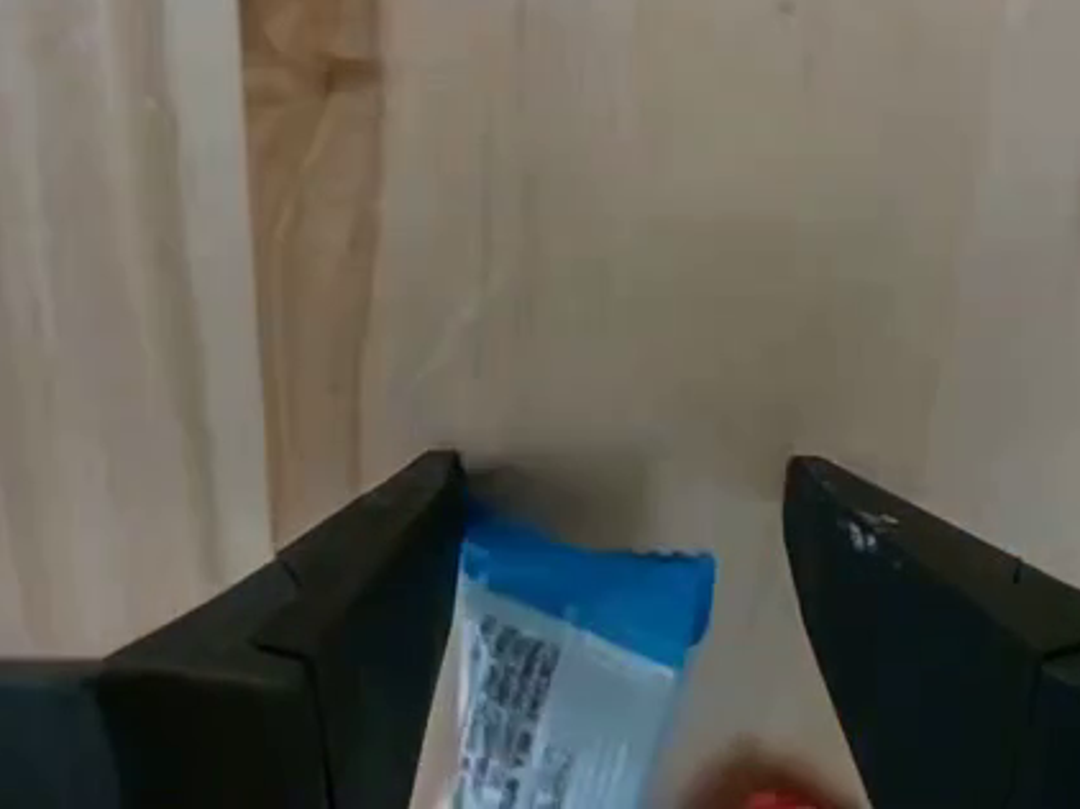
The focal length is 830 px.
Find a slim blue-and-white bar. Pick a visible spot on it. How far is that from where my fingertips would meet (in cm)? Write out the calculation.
Where the fingertips would meet: at (632, 500), depth: about 11.0 cm
Slim blue-and-white bar: at (564, 669), depth: about 9.9 cm
Forward = object depth - fingertip depth = 9.9 - 11.0 = -1.1 cm
Right of the fingertips: about -0.9 cm
Down from the fingertips: about 1.8 cm
Total distance = sqrt(forward^2 + right^2 + down^2) = sqrt((-1.1)^2 + (-0.9)^2 + 1.8^2) = 2.3 cm
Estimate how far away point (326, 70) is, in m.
0.093
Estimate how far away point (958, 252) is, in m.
0.107
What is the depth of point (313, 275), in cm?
10.0
